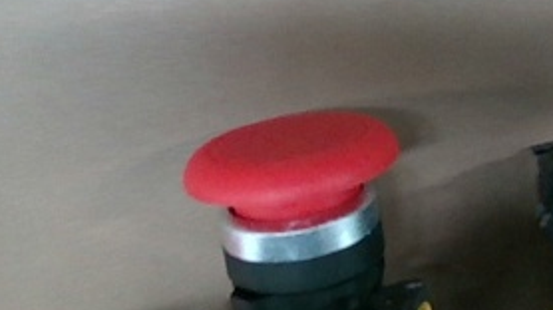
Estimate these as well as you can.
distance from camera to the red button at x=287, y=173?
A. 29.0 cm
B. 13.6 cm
B.
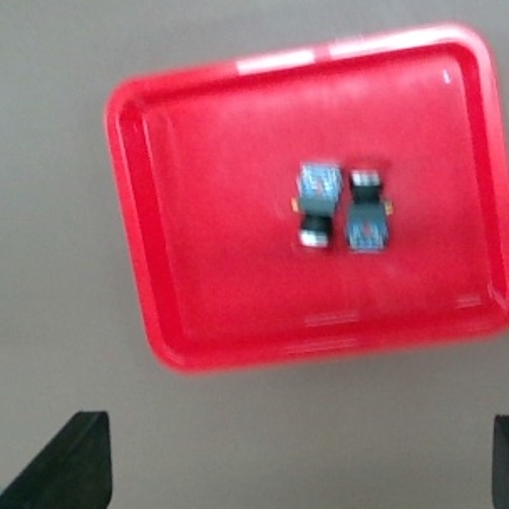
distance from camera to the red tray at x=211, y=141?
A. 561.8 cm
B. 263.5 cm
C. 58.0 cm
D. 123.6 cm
C.
